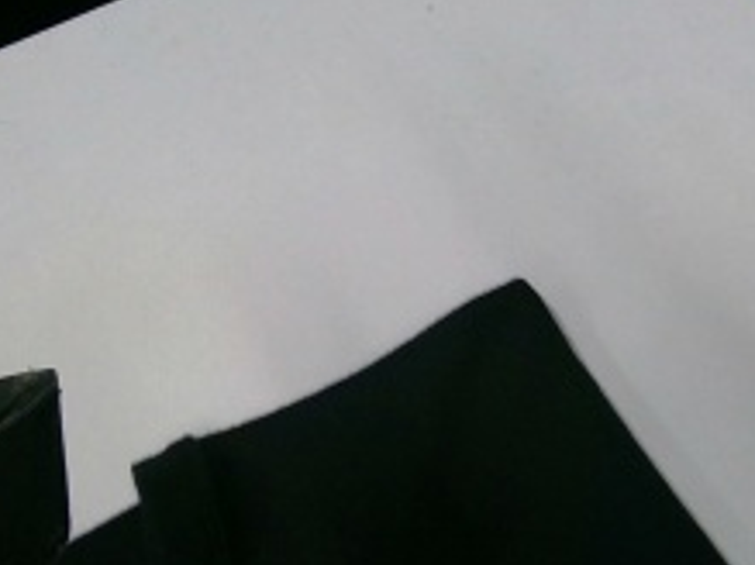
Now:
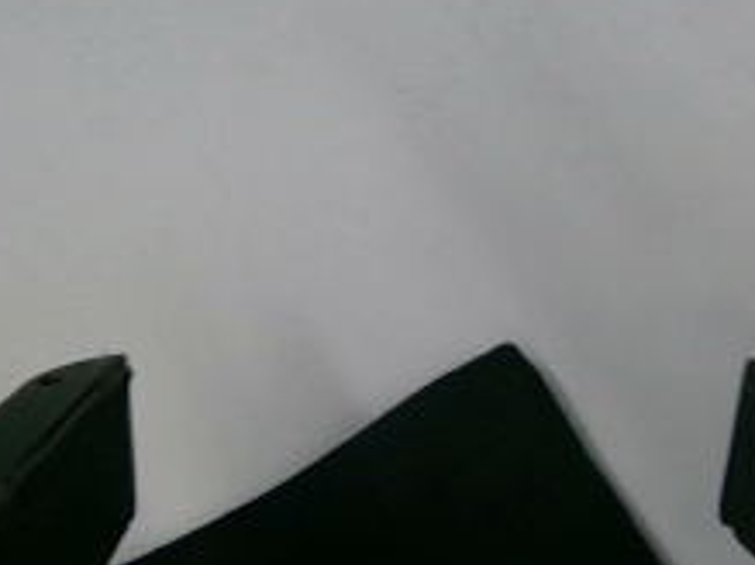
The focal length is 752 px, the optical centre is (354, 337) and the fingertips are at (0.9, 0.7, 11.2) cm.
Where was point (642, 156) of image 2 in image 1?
[618, 166]
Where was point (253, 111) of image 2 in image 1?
[337, 130]
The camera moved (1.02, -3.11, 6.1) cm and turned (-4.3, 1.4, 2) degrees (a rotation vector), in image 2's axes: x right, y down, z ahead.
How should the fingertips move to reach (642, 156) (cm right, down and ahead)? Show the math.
Match in image 1: (618, 166)
Lens distortion: small
Without the rotation = (618, 166) rotated by (4.3, -1.4, -2) degrees = (596, 98)
Parallax in y = 98 - 156 = -58 px
Pixels from centre = 98 - 337 = -239 px
Depth = (focal length * move down - pixels from centre * move ahead) / parallax = (752 * (-3.11) - (-239) * 6.1) / (-58) = (-2338.72 - (-1457.9)) / (-58) = -880.82 / (-58) = 15.2 cm
Right of the camera = (x - centre x) * depth / focal length = (642 - 354) * 15.2 / 752 = 5.8 cm
Down from the camera = (y - centre y) * depth / focal length = (156 - 337) * 15.2 / 752 = -3.7 cm
Offset = (right, down, depth) - fingertips = (5.8, -3.7, 15.2) - (0.9, 0.7, 11.2) = (4.9, -4.4, 4.0) cm
Between the fingers? no
